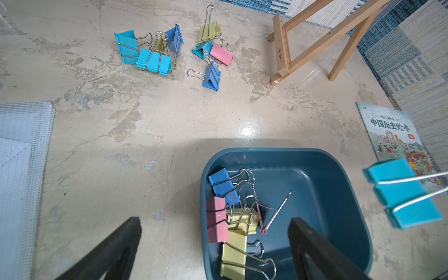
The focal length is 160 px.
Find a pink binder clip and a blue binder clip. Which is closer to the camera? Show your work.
Pink binder clip: pixel (220, 53), depth ≈ 34.1 cm
Blue binder clip: pixel (126, 40), depth ≈ 25.3 cm
Compare the depths: 25.3 < 34.1
Closer: blue binder clip
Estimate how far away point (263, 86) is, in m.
0.370
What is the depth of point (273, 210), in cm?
25.9
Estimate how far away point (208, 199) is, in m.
0.224
